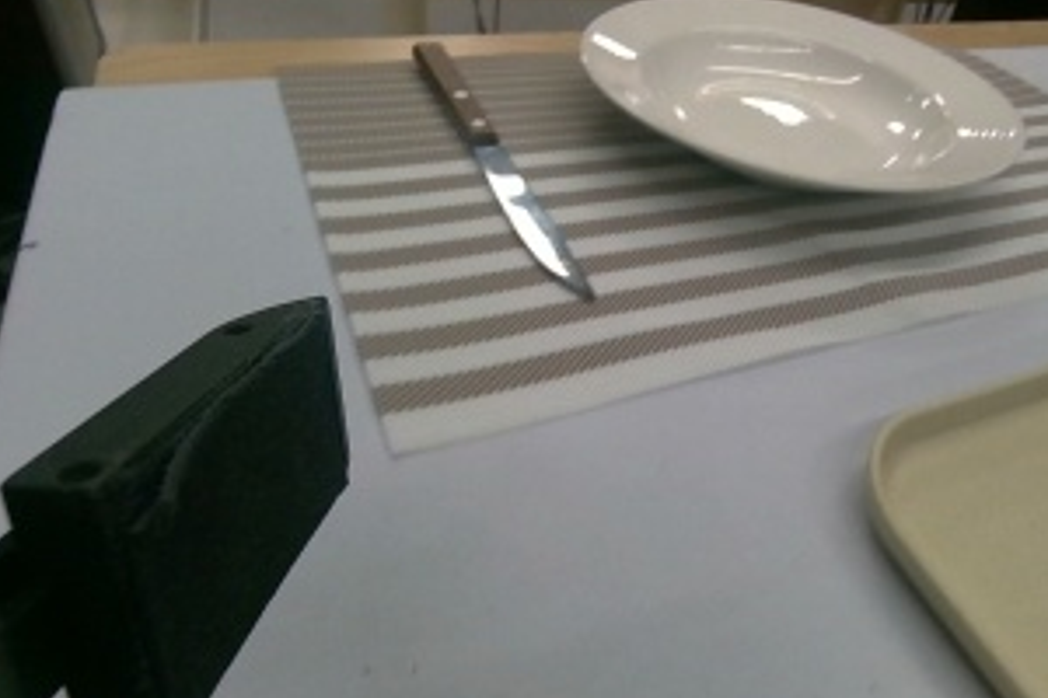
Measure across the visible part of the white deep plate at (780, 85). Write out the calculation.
Actual size ~ 20.6 cm
Opposite edges: (580, 51), (1022, 139)
Size in the image = sqrt((1022 - 580)**2 + (139 - 51)**2) = 451 px
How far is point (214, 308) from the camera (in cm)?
23.9
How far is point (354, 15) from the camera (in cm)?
203.0
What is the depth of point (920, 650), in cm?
18.1
